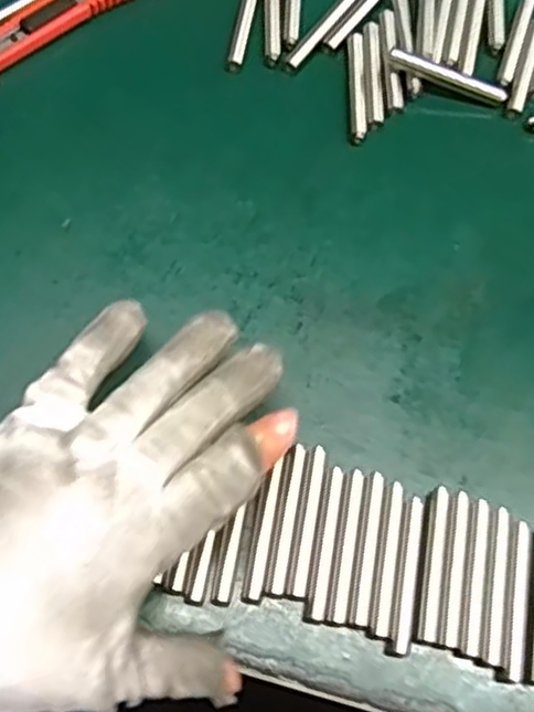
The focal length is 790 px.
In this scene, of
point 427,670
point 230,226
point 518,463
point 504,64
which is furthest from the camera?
point 504,64

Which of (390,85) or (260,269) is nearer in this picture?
(260,269)

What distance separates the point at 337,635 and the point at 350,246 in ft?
0.544

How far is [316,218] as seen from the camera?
35.8cm

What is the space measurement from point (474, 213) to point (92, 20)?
206 mm

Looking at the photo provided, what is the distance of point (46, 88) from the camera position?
37.2cm

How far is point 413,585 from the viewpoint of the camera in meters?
0.290

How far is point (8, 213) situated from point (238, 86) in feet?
0.408

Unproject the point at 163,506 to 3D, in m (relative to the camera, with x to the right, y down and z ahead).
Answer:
(-0.034, 0.050, 0.255)

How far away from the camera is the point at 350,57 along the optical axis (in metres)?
0.390

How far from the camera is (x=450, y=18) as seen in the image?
15.84 inches

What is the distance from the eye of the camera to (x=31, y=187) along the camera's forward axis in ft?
1.161

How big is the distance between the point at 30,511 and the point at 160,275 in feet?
0.424

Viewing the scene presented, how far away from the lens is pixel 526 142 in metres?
0.383

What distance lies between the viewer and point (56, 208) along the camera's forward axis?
349mm

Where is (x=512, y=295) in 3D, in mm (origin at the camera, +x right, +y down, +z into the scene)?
(106, -26, 349)

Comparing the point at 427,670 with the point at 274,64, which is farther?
the point at 274,64

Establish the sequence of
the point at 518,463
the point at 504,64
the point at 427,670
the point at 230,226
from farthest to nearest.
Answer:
the point at 504,64 > the point at 230,226 > the point at 518,463 > the point at 427,670

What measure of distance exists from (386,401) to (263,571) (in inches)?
3.44

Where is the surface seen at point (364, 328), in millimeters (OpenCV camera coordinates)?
(41, -11, 337)

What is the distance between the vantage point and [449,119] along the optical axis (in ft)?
1.259

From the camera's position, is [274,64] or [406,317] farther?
[274,64]

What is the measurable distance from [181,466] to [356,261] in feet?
0.437
